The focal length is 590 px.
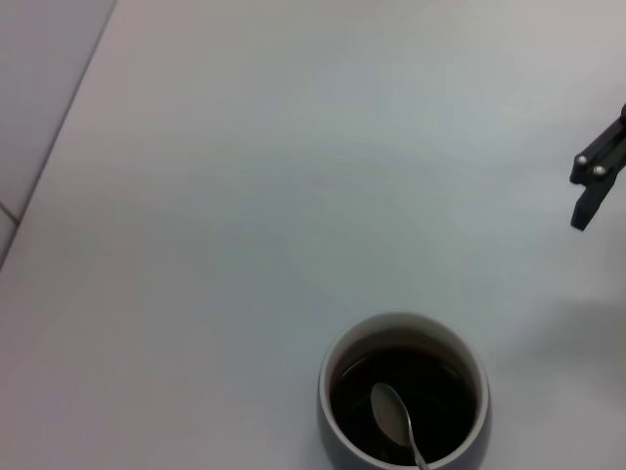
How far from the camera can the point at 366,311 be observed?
40.4 cm

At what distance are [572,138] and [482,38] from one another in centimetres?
13.2

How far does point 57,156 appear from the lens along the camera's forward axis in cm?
51.9

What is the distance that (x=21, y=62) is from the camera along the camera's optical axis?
0.461 meters

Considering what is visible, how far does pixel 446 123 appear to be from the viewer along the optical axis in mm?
485

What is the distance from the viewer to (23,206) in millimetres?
485

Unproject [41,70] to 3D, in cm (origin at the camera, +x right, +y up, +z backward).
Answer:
(-21.4, 13.5, -48.6)

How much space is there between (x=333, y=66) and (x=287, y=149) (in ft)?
0.333

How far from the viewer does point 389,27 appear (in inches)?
21.82

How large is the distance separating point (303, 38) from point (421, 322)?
1.111ft

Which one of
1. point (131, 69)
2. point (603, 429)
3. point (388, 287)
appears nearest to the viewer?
point (603, 429)

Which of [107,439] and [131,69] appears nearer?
[107,439]

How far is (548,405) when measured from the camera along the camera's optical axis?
0.353 meters

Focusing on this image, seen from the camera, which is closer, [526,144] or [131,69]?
[526,144]

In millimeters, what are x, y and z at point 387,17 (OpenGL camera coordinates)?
(76, 207, -563)

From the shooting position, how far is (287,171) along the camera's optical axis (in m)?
0.478

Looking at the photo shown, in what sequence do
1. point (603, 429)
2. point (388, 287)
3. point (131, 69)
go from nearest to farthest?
point (603, 429) < point (388, 287) < point (131, 69)

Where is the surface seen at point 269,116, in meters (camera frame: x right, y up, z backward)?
(-0.032, 0.105, -0.513)

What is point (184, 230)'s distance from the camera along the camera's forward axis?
0.461 meters

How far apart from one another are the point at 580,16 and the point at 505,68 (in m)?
0.092

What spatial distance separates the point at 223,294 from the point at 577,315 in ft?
0.774

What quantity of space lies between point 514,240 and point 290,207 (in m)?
0.165

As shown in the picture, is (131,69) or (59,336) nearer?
(59,336)
